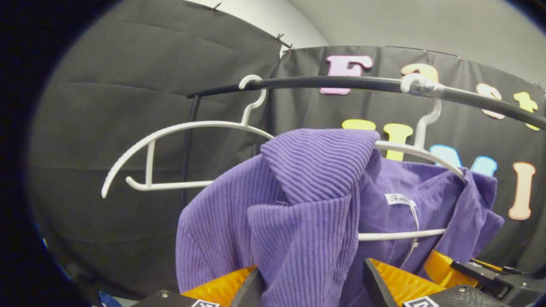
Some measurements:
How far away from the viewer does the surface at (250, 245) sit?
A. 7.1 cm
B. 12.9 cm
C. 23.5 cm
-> B
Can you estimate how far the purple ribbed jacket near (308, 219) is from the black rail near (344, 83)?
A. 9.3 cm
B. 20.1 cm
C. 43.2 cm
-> B
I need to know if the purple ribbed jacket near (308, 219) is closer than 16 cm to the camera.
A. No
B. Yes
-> B
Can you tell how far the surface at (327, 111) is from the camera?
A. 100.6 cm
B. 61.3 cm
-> A
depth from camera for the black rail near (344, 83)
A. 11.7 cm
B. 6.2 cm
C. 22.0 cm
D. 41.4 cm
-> C
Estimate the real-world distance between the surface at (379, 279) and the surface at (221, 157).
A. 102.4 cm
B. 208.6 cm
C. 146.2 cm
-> A
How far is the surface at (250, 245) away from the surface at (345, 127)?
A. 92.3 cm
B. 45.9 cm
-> A
